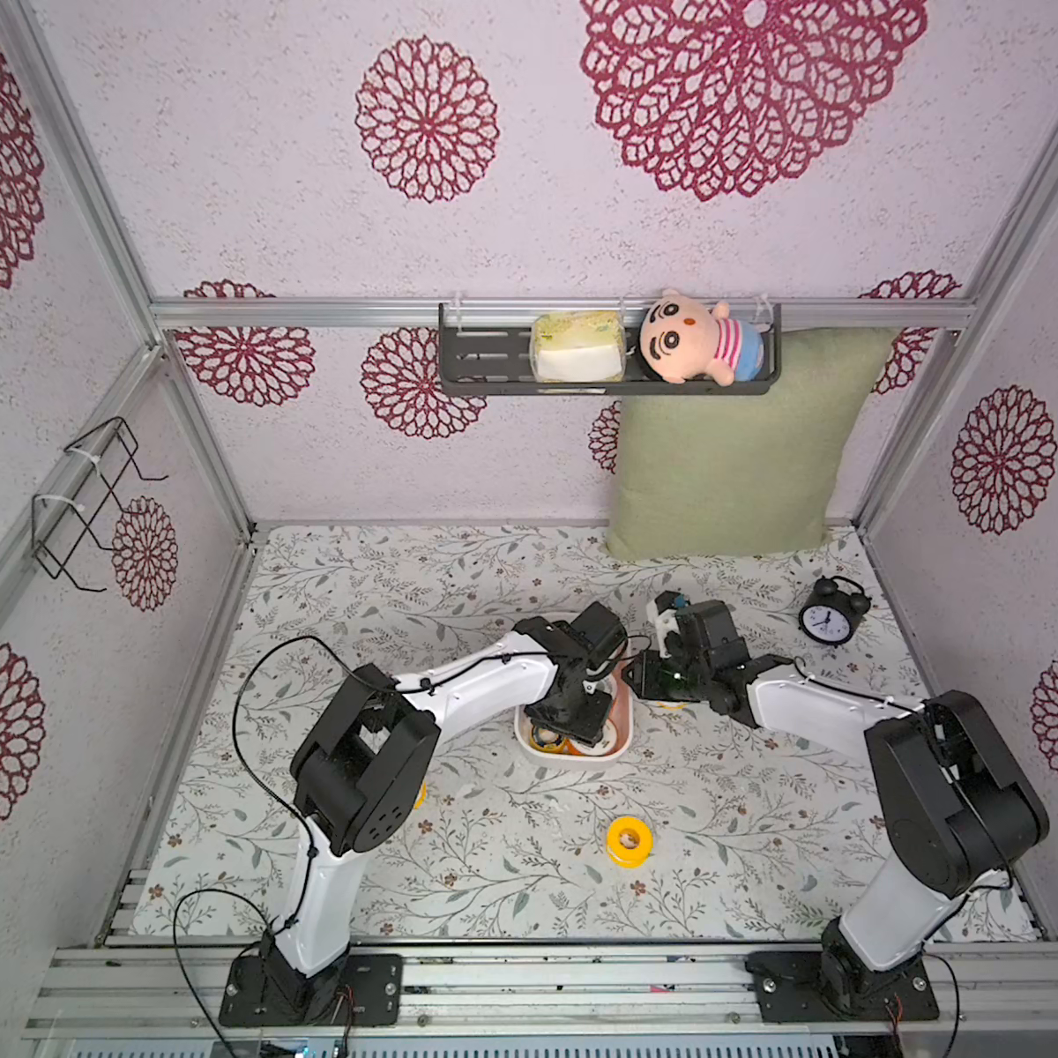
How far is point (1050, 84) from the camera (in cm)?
77.0
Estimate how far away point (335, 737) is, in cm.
53.4
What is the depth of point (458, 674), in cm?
58.6
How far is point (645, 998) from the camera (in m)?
0.758
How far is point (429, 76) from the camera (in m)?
0.753
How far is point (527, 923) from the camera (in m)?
0.804
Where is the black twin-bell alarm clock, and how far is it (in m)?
(829, 614), 1.033 m
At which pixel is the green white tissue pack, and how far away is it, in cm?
(569, 347), 91.3 cm
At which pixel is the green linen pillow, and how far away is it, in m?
(694, 473), 1.035 m
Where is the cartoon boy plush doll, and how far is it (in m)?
(684, 339), 0.861 m
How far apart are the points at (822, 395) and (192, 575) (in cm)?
104.6
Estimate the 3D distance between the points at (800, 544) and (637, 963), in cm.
76.1
